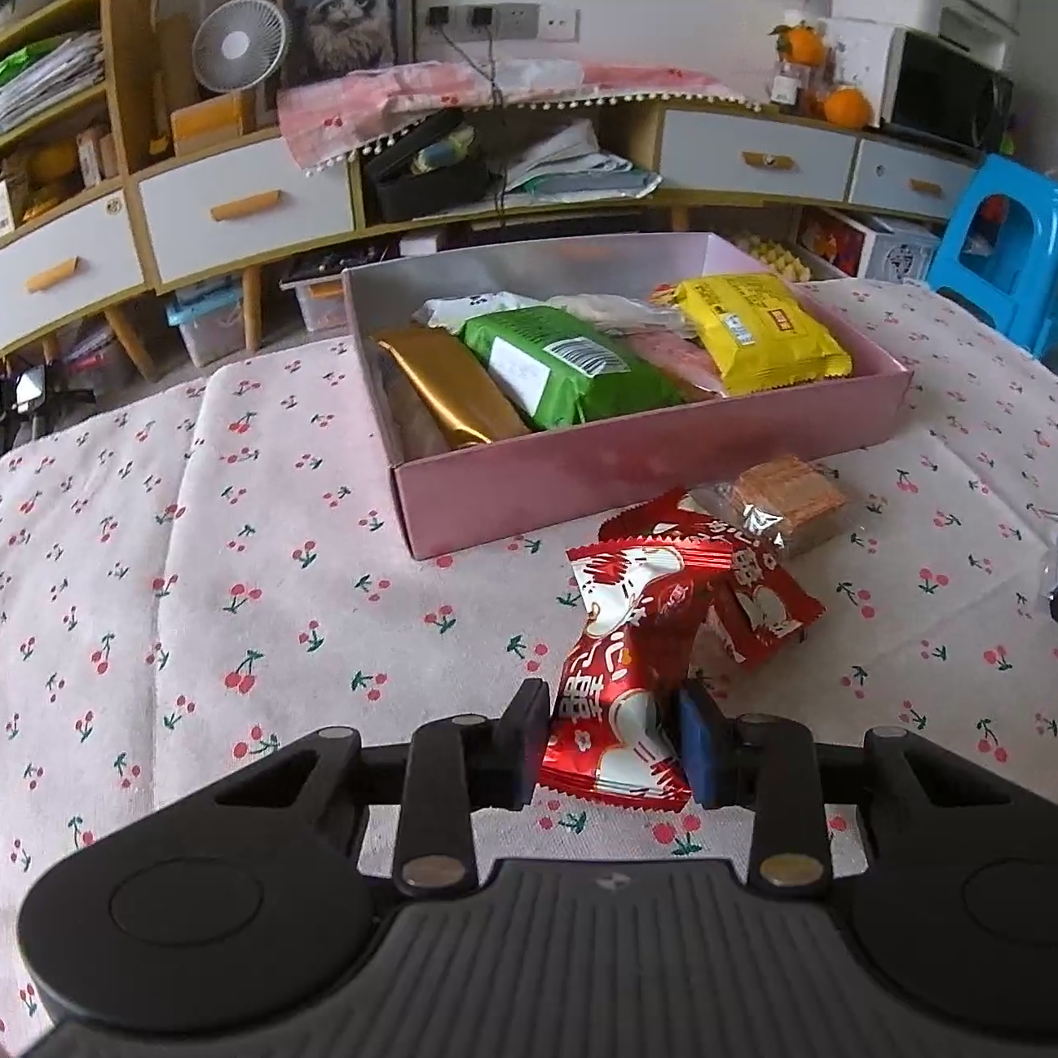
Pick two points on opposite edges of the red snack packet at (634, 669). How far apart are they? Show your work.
True size: about 6.9 cm
Opposite edges: (618, 803), (651, 538)
Apparent size = sqrt((651 - 618)^2 + (803 - 538)^2) = 267 px
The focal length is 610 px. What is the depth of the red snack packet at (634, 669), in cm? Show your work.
Depth = focal length * true size / apparent size = 610 * 6.9 / 267 = 15.8 cm
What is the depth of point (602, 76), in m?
0.830
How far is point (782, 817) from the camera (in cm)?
7.1
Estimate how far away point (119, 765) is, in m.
0.149
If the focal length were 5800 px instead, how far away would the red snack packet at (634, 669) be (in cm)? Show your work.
Depth = focal length * true size / apparent size = 5800 * 6.9 / 267 = 149.9 cm
